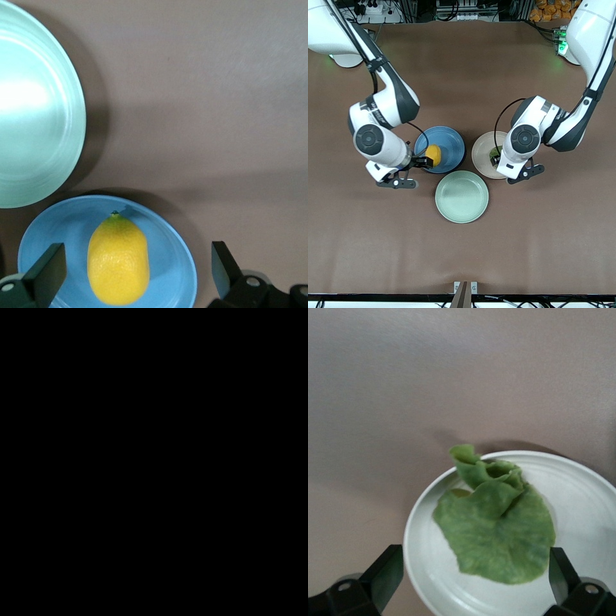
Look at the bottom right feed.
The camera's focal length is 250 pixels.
the pale beige plate near column 593, row 520 horizontal side vs hand:
right
the crinkled dark green lettuce leaf near column 495, row 530 position wrt fingertips:
right by 1 cm; up by 0 cm; forward by 5 cm
